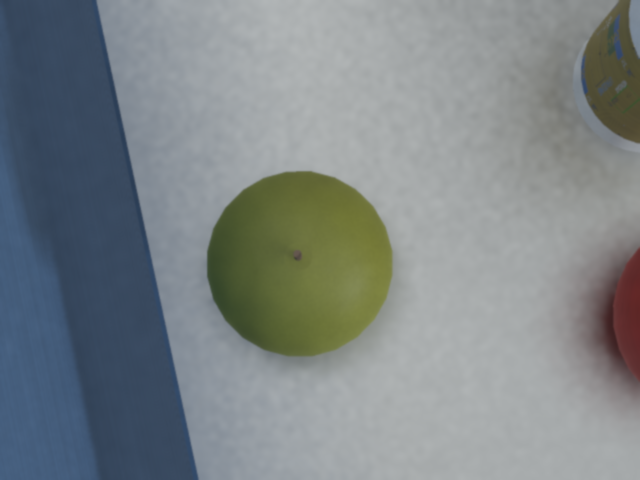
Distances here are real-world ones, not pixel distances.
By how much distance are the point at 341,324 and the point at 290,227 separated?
35 mm

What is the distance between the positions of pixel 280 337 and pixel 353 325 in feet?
0.08

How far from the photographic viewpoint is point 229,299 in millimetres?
405

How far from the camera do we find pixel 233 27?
46.0 centimetres

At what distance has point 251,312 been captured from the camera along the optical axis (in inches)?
15.80

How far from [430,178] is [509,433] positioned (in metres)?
0.09

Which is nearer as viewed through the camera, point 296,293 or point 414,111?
point 296,293

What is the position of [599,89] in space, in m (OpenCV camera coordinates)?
(0.093, -0.050, 0.422)

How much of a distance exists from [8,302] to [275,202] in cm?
8.8

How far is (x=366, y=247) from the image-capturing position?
40.2cm

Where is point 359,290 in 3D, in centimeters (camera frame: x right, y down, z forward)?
(1.2, 1.6, 40.1)

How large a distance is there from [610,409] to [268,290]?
0.14 metres

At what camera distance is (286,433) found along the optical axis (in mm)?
446

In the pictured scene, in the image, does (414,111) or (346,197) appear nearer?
(346,197)

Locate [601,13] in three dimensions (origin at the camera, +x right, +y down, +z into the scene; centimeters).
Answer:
(10.2, -8.2, 46.0)

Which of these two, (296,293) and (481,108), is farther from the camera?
(481,108)

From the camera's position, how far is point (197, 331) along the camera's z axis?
450 millimetres

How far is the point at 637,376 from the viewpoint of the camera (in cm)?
41.5

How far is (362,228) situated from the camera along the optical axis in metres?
0.40

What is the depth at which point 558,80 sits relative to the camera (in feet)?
1.50

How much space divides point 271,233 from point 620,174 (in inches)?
5.41
